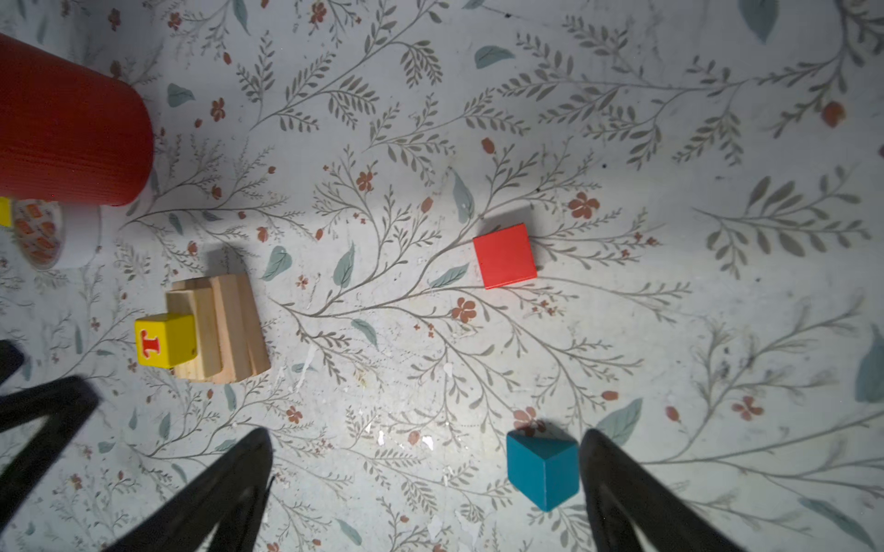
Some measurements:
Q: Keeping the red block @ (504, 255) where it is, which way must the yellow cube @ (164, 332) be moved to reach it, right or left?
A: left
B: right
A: B: right
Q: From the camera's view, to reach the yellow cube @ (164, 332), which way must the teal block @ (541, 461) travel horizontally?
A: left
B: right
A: A: left
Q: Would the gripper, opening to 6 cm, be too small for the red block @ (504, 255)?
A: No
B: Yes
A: A: No
